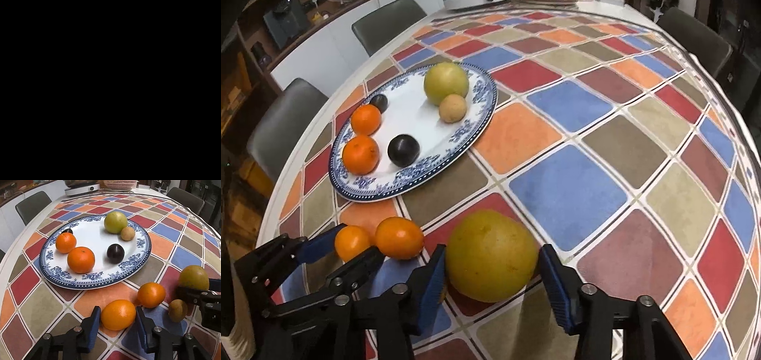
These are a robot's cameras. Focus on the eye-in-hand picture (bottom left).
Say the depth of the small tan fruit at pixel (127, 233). 192 mm.
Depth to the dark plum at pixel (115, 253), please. 156 mm.
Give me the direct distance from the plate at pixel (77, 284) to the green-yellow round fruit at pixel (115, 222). 138 mm.
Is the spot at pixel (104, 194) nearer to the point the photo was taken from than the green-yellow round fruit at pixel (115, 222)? No.
